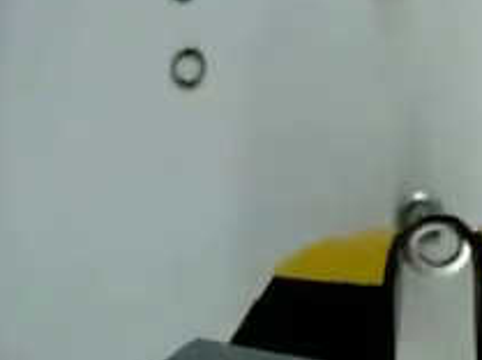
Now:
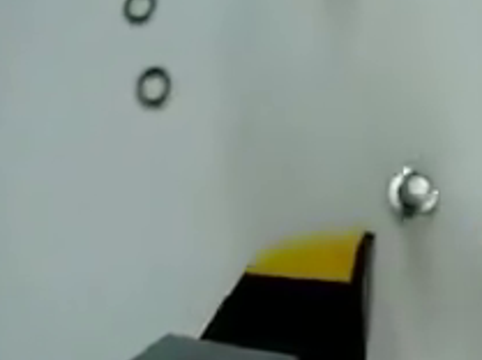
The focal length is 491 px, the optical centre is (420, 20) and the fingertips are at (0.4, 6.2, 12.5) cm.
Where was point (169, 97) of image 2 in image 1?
[203, 81]
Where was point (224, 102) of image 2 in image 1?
[255, 94]
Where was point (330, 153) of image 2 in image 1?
[356, 160]
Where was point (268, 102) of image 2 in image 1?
[301, 102]
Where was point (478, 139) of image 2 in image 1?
out of view
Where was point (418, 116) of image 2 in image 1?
[447, 133]
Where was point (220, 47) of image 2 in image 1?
[259, 37]
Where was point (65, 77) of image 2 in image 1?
[100, 41]
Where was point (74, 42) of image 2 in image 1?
[114, 9]
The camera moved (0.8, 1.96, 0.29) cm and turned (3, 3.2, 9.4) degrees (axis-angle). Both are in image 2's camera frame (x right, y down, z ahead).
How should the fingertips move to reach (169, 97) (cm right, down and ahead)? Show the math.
In image 1: (203, 81)
Lens distortion: noticeable, but triangulation still works here
With the camera's turn undone = (203, 81) rotated by (-3, -3.2, -9.4) degrees = (183, 147)
Disparity in y = 147 - 97 = 50 px
Pixels from centre = 147 - 20 = 127 px
Depth = (focal length × move down - pixels from centre × move ahead) / disparity = (491 × 1.96 - 127 × 0.29) / 50 = (962.36 - 36.83) / 50 = 925.53 / 50 = 18.5 cm
Right of the camera ≈ -10.5 cm
Down from the camera ≈ 3.3 cm
From the fingertips = (right, down, depth) - fingertips = (-10.5, 3.3, 18.5) - (0.4, 6.2, 12.5) = (-10.9, -2.9, 6.0) cm
Between the fingers? no
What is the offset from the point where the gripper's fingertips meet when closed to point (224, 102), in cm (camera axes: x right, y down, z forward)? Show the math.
In image 1: (255, 94)
Lens distortion: noticeable, but triangulation still works here
With the camera's turn undone = (255, 94) rotated by (-3, -3.2, -9.4) degrees = (239, 151)
Disparity in y = 151 - 102 = 49 px
Pixels from centre = 151 - 20 = 131 px
Depth = (focal length × move down - pixels from centre × move ahead) / disparity = (491 × 1.96 - 131 × 0.29) / 49 = (962.36 - 37.99) / 49 = 924.37 / 49 = 18.9 cm
Right of the camera ≈ -8.1 cm
Down from the camera ≈ 3.4 cm
From the fingertips = (right, down, depth) - fingertips = (-8.1, 3.4, 18.9) - (0.4, 6.2, 12.5) = (-8.5, -2.8, 6.4) cm
Between the fingers? no
